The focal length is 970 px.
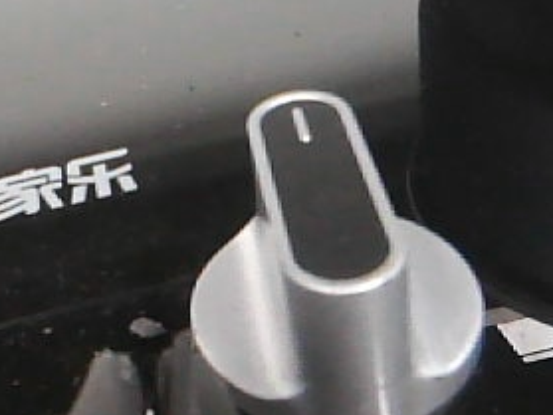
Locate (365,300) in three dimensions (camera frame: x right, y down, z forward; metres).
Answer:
(0.011, 0.011, 0.124)

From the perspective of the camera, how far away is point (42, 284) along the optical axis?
0.186m

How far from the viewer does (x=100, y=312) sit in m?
0.179

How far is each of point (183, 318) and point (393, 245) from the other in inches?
2.37

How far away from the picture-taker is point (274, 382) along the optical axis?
0.448ft

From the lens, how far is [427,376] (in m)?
0.138

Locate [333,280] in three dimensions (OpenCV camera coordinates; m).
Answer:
(0.007, 0.009, 0.123)

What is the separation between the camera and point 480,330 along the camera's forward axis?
14.6 centimetres

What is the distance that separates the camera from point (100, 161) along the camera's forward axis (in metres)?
0.215

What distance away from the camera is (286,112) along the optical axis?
0.496 ft

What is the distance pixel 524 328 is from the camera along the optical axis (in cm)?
16.9

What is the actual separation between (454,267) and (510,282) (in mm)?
29

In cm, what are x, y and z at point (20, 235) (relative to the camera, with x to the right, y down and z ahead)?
(-5.3, 0.6, 19.7)

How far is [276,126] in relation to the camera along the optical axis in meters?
0.149

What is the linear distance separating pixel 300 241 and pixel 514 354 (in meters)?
0.054
